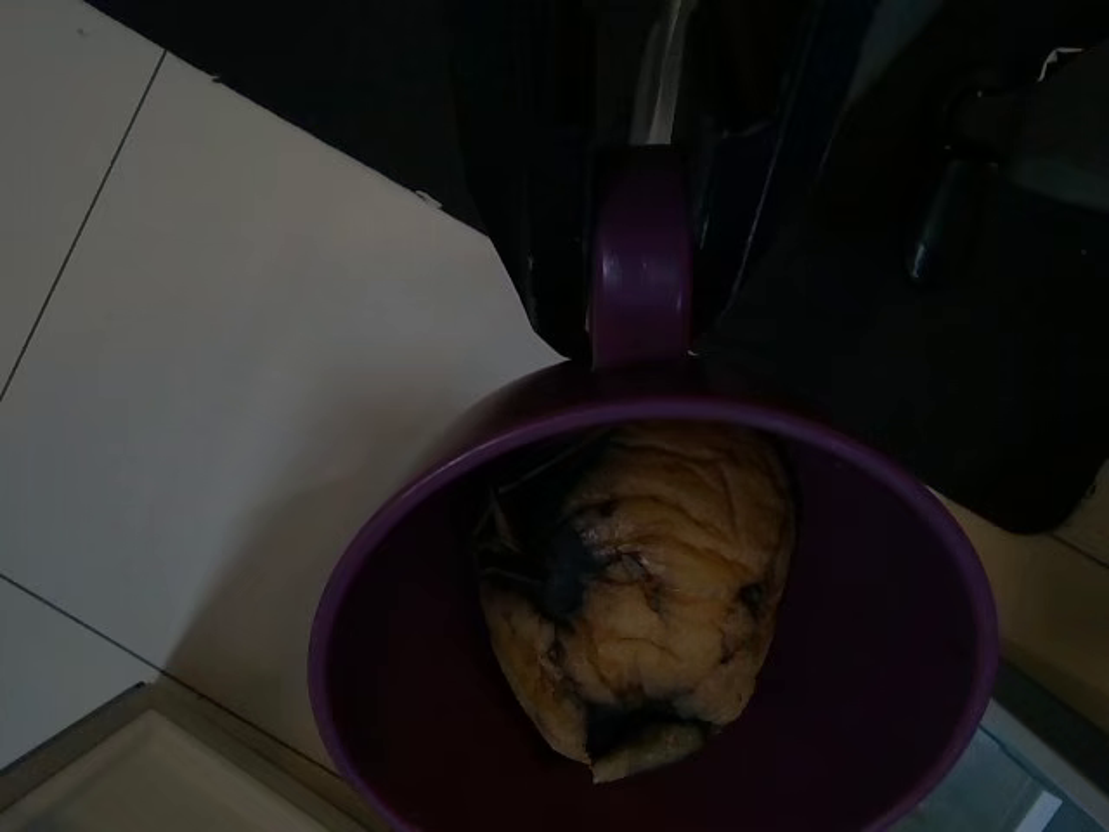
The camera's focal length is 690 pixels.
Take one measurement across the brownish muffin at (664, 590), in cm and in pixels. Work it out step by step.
Physical size ≈ 5.6 cm
Endpoints: (489, 634), (790, 559)
Apparent size = √((790 - 489)² + (634 - 559)²) = 310 px
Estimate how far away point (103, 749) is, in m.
0.492
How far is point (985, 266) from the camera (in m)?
0.641
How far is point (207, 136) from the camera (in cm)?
61.7
